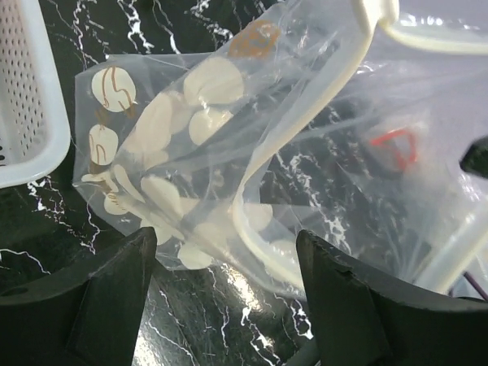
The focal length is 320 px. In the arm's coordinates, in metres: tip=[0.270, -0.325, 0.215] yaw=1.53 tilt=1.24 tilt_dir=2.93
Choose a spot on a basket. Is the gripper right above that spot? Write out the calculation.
Basket: pixel (19, 121)
Where the gripper would land: (135, 275)
Error right in the image ≈ -0.123 m
Error up in the image ≈ 0.124 m
Image right, in the arm's axes = (cos(yaw), sin(yaw)) = (cos(1.53), sin(1.53)) = (0.041, 0.999)
Image up, in the arm's axes = (-sin(yaw), cos(yaw)) = (-0.999, 0.041)
Move = error right × image right + error up × image up = -0.123 × (0.041, 0.999) + 0.124 × (-0.999, 0.041) = (-0.129, -0.118) m
Goal = tip + move = (0.270, -0.325) + (-0.129, -0.118) = (0.141, -0.443) m
Length of the move = √((-0.129)² + (-0.118)²) = 0.175 m
Lined up (within 0.02 m)? 0.175 ≥ 0.02, so no
